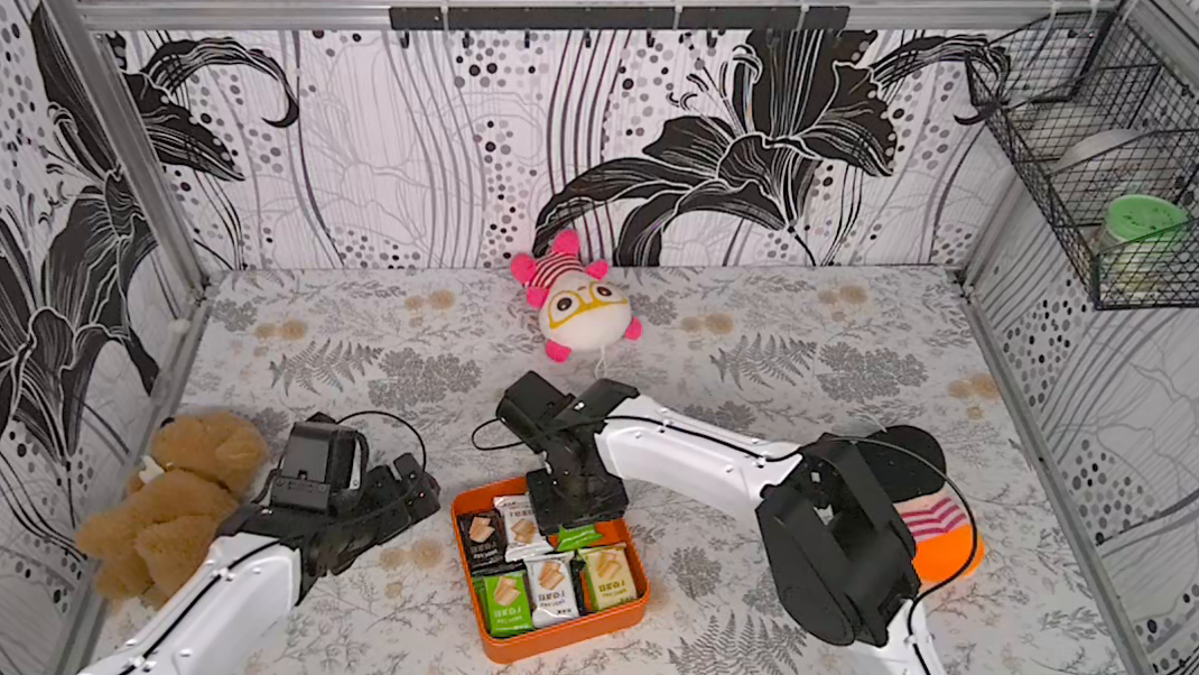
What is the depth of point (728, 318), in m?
1.19
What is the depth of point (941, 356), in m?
1.14
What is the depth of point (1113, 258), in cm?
82.7
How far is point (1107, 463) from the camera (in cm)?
98.9
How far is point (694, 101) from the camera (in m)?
1.06
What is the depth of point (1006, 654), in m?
0.87
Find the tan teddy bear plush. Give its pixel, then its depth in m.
(202, 460), 0.930 m
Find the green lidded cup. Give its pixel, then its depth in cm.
(1142, 227), 80.3 cm
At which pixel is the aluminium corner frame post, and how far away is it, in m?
(105, 89), 0.995 m
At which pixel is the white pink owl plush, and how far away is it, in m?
(578, 308), 1.098 m
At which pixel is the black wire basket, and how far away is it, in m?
(1162, 181), 0.826 m
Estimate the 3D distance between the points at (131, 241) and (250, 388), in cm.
25.4
